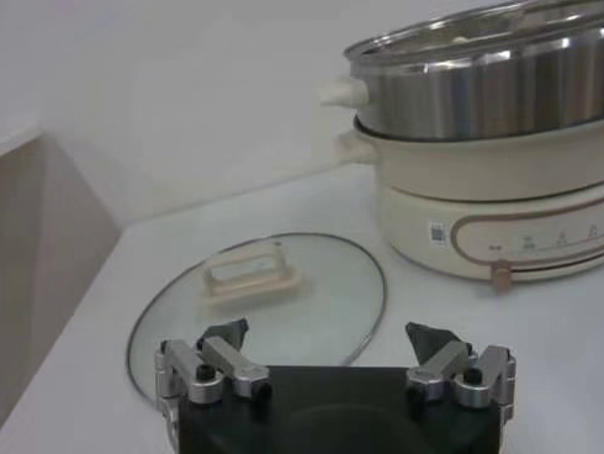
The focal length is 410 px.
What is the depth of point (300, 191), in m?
0.689
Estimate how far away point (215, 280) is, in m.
0.438
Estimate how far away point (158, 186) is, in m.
0.732
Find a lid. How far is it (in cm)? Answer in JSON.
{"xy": [301, 283], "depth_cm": 46.2}
